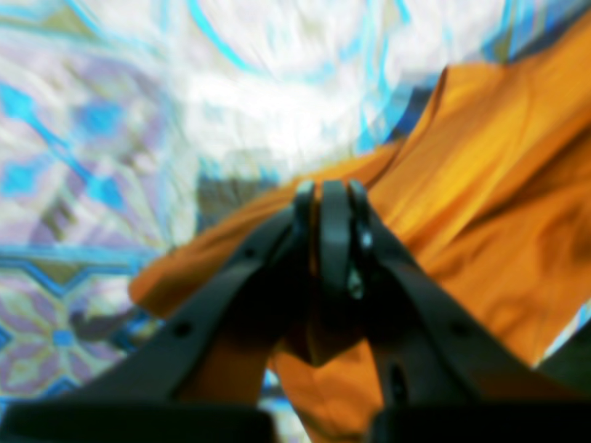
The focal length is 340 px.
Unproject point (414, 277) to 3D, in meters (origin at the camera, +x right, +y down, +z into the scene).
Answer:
(0.029, 0.013, 0.078)

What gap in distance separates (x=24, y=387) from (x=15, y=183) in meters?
0.101

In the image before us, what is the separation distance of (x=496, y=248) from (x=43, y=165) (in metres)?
0.223

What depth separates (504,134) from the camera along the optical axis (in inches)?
6.13

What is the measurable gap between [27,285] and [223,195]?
0.324 feet

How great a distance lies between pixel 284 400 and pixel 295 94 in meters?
0.159

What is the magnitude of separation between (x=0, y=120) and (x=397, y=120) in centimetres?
18.0

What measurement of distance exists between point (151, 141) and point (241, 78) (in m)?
0.051

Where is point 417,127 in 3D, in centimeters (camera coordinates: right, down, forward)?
(6.3, -4.9, 16.8)

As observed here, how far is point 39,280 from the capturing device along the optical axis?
6.63 inches

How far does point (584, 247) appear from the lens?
176 mm

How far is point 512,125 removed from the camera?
156 mm

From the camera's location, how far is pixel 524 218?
17.0 centimetres

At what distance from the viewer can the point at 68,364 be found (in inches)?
6.99

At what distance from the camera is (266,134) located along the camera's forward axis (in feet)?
0.550

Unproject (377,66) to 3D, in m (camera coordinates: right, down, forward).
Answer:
(0.042, -0.080, 0.169)

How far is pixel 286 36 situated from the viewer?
0.161 metres

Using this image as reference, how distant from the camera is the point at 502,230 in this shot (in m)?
0.169
